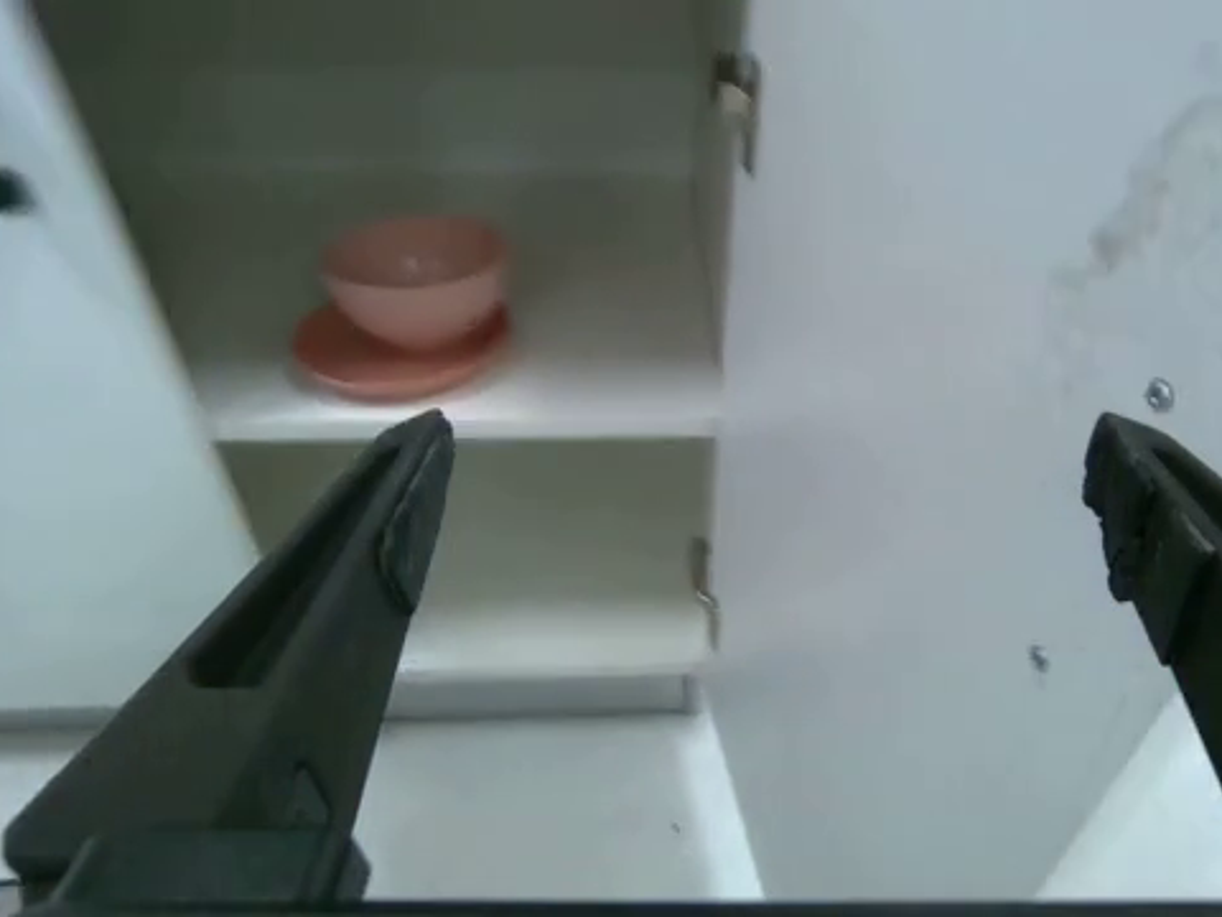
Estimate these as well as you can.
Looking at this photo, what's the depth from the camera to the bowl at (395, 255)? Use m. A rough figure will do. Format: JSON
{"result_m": 0.66}
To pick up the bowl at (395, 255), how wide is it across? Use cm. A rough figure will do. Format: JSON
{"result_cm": 12}
